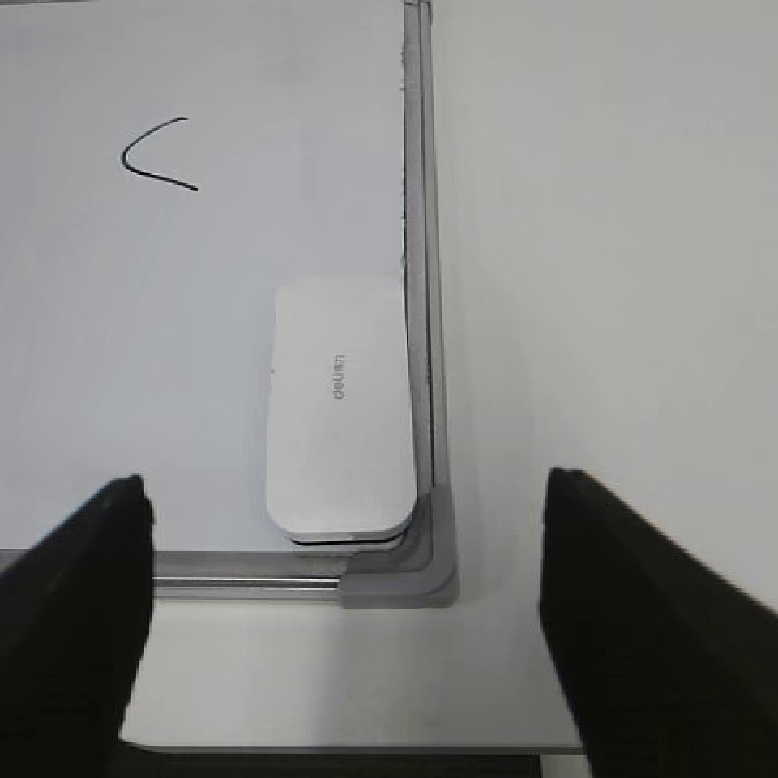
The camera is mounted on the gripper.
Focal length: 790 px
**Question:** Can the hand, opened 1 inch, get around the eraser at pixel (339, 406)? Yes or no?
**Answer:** No.

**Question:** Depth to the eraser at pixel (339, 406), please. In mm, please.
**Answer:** 352 millimetres.

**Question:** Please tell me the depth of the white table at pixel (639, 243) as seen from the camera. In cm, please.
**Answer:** 42.9 centimetres.

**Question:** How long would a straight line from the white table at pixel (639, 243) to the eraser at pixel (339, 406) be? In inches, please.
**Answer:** 7.7 inches.

